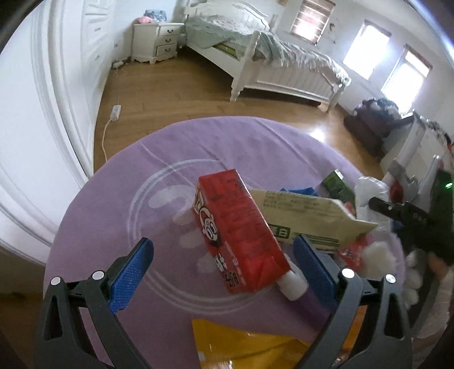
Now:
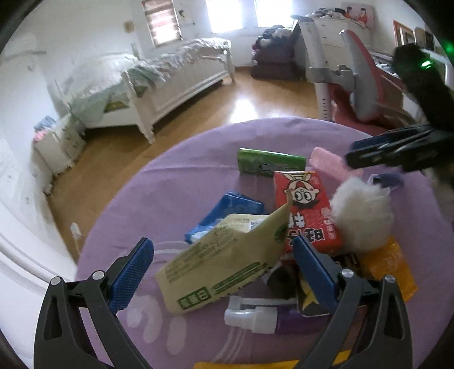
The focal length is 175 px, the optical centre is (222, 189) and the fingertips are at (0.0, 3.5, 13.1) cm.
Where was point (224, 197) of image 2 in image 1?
[309, 188]
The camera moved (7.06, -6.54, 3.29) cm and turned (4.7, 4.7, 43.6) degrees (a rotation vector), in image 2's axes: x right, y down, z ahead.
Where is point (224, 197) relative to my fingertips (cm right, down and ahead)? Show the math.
Same point in image 1: (309, 188)
Lens distortion: too large to triangulate
Depth by eye ~ 18.5 cm
Right of the camera = (x - centre x) * depth / focal length = (224 - 222) * 18.5 / 175 = 0.2 cm
Down from the camera = (y - centre y) * depth / focal length = (197 - 189) * 18.5 / 175 = 0.8 cm
From the fingertips = (right, down, depth) - fingertips = (0.2, 0.8, 18.5) - (0.0, 3.5, 13.1) = (0.2, -2.7, 5.4) cm
Between the fingers? no
